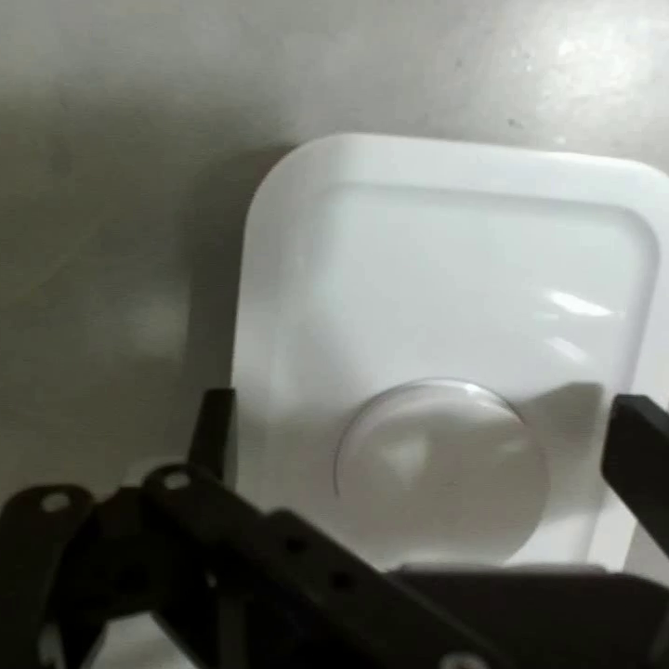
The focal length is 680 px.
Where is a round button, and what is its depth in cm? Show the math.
Location: (440, 463)
Endpoints: (334, 476), (546, 469)
Span in the image = √((546 - 334)² + (476 - 469)²) = 212 px
True span ≈ 5.8 cm
Depth = focal length × true span / span in the image = 680 × 5.8 / 212 = 18.6 cm
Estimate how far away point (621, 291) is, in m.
0.176
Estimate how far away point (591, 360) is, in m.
0.182
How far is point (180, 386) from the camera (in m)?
0.202
